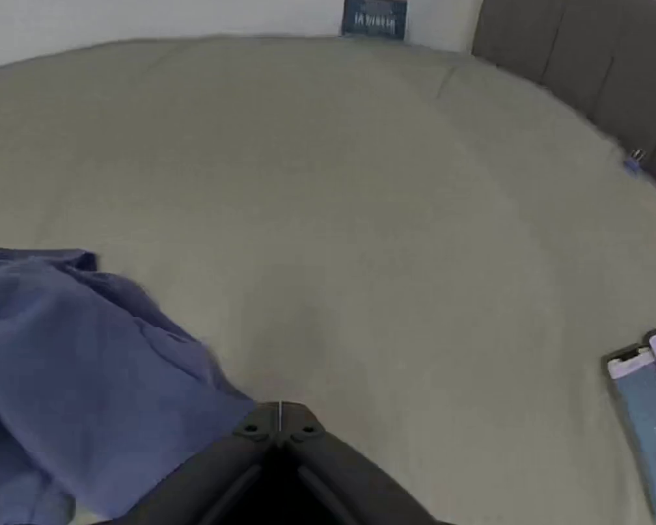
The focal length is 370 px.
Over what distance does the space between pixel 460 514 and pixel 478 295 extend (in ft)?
0.475

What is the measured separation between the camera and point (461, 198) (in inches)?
12.63

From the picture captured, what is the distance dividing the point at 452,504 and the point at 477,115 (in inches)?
17.75

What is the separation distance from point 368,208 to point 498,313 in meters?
0.129

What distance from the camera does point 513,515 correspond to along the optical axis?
154 millimetres

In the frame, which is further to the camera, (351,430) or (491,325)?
(491,325)

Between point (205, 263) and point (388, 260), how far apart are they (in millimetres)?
126

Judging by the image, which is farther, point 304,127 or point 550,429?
point 304,127

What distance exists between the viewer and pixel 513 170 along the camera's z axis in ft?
1.195

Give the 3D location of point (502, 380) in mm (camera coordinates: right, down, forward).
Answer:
(108, 73, 207)

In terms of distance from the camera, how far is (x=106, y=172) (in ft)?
0.945

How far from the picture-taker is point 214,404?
0.166 metres

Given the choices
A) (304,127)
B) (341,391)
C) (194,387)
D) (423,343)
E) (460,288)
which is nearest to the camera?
(194,387)

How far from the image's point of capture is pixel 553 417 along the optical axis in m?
0.193

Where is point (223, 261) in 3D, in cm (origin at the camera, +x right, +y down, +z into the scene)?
(-6.9, -0.1, 24.0)

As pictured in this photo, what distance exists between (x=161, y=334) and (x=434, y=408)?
15.4 centimetres

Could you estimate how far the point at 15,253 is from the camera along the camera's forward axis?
8.33 inches

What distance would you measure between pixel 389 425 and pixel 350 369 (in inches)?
1.49

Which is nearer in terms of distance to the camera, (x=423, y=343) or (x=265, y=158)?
(x=423, y=343)

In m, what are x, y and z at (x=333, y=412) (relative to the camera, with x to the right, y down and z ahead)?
(0.004, 0.078, 0.184)

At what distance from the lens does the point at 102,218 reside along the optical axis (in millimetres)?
250

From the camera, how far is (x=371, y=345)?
0.214 m

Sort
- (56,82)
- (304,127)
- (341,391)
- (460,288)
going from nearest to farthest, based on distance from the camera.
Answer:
(341,391) → (460,288) → (304,127) → (56,82)
